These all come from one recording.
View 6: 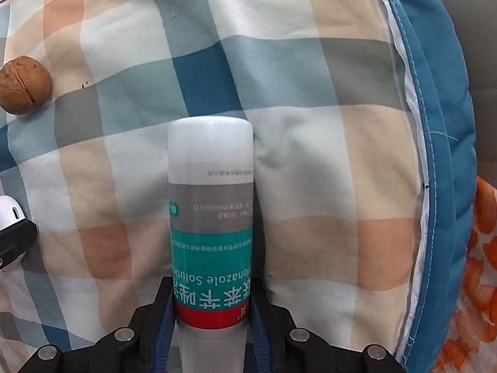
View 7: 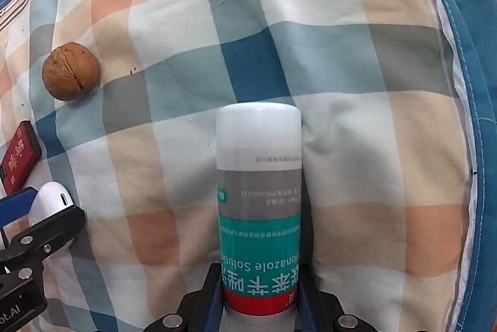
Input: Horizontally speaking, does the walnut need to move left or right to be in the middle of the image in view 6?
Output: right
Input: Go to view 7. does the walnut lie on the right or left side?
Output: left
